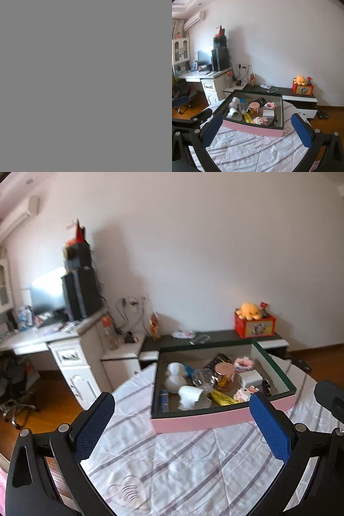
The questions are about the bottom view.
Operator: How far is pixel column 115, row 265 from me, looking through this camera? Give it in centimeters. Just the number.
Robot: 117.6
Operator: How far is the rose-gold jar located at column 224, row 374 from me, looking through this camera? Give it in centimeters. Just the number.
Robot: 31.9
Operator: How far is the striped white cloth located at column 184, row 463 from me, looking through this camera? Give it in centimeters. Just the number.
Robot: 20.8
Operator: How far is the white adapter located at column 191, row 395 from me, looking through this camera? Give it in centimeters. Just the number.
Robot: 28.4
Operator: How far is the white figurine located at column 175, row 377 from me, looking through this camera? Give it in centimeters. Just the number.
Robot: 34.5
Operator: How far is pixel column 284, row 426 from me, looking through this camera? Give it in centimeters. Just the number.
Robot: 6.1
